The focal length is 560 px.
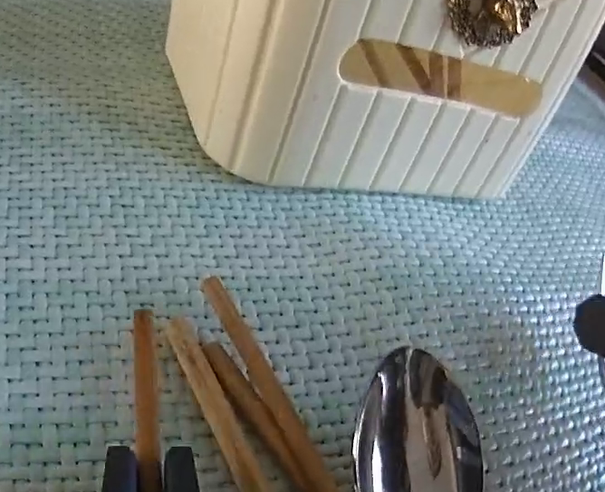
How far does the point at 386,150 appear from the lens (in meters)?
0.216

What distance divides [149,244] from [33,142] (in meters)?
0.068

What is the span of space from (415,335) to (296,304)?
0.138 feet

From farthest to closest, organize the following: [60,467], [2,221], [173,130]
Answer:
[173,130] → [2,221] → [60,467]

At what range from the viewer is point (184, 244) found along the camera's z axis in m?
0.179

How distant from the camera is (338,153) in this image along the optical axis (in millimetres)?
208

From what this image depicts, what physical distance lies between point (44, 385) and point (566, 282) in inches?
8.75

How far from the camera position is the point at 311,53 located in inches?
6.84

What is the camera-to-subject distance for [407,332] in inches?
7.23

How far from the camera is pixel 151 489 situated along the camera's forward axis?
11.4cm

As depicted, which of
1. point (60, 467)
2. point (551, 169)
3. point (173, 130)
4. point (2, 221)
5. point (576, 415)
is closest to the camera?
point (60, 467)

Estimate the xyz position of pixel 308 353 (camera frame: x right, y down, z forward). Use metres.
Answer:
(0.002, 0.032, 0.165)

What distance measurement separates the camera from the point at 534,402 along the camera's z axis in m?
0.184

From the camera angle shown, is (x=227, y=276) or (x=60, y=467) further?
(x=227, y=276)

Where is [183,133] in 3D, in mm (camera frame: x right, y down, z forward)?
(-47, -46, 223)

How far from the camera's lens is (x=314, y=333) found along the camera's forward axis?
171 mm

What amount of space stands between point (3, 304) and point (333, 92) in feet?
0.414

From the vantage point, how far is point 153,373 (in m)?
0.139

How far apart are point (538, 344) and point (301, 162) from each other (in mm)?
115

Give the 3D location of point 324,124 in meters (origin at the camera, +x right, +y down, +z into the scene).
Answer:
(0.009, -0.043, 0.197)

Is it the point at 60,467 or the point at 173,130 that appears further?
the point at 173,130

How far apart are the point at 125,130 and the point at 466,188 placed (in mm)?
149

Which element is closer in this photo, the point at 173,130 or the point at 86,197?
the point at 86,197
